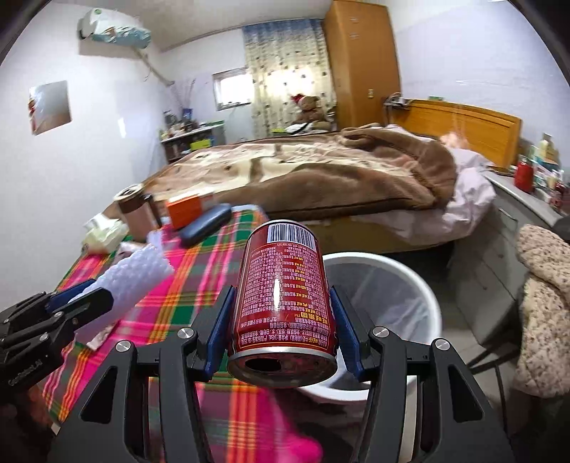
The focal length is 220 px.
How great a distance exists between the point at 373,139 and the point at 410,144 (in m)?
0.29

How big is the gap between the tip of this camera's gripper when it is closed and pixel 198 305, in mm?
222

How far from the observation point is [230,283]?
1.094 ft

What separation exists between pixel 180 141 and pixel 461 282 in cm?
292.3

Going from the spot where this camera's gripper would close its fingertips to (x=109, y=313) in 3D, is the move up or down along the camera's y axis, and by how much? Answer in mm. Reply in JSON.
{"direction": "down", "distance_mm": 22}

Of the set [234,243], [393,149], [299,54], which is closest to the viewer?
[234,243]

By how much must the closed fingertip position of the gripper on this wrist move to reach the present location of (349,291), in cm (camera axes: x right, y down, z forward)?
(12.7, 6.3, 24.8)

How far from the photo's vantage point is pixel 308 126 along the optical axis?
228.3cm

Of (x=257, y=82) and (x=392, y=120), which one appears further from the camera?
(x=257, y=82)

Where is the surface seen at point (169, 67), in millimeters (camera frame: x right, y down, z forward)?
(-1469, -2263, 2003)

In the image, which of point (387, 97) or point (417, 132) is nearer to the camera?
point (417, 132)

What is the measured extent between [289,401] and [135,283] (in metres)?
0.24

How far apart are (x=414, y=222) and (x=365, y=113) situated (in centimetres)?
161.0

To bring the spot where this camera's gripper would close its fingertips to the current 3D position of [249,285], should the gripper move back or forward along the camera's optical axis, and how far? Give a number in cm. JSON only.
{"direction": "back", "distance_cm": 3.2}

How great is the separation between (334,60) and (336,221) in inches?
87.57

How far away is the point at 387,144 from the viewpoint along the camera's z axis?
1066 millimetres

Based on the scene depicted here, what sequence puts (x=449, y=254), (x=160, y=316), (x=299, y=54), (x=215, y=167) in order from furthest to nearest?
1. (x=299, y=54)
2. (x=215, y=167)
3. (x=449, y=254)
4. (x=160, y=316)

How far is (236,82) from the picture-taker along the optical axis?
2.24m

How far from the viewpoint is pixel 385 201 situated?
624mm

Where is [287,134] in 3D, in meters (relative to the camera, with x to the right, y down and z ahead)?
(0.095, -1.136, 2.261)

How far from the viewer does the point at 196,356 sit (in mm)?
68

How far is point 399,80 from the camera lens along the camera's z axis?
1.48 m

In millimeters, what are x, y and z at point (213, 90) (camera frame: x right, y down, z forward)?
(-843, -1872, 2265)

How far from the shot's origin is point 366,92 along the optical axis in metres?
1.59

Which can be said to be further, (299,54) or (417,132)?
(299,54)

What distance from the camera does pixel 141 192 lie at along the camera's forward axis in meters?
0.45
